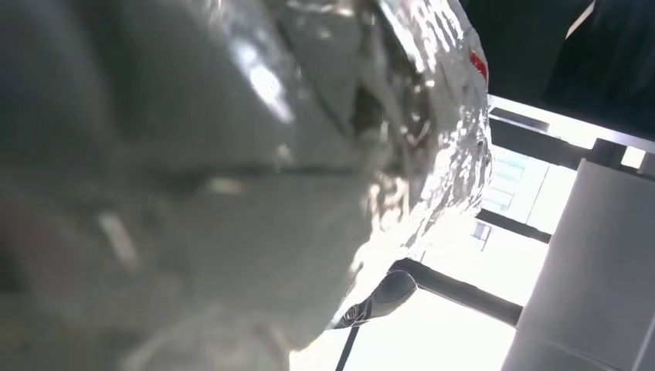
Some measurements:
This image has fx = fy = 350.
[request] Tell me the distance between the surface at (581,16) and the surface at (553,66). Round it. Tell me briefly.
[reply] Approximately 2 inches.
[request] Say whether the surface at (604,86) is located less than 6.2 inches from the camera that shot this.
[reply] No
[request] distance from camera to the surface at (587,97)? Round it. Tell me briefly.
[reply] About 12 inches from the camera.
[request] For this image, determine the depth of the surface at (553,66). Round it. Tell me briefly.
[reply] About 12 inches from the camera.
